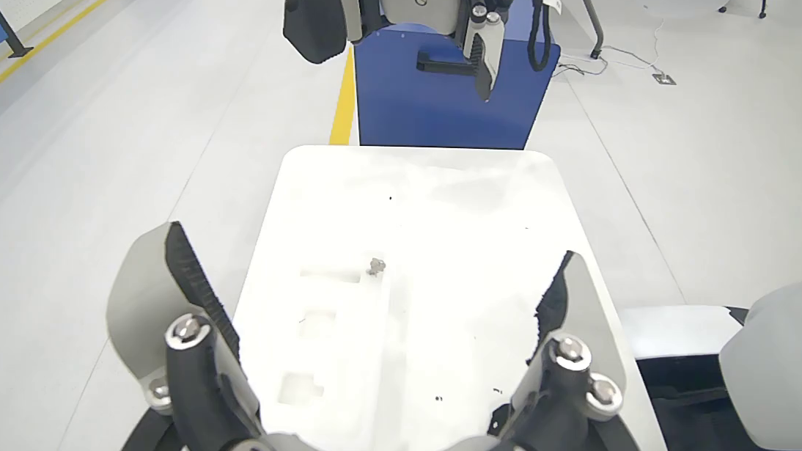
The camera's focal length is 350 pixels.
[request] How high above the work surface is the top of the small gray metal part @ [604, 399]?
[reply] roughly 41.9 centimeters
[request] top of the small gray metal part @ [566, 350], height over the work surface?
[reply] roughly 42.0 centimeters
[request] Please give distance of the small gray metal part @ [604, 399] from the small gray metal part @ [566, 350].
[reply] roughly 1.3 centimeters
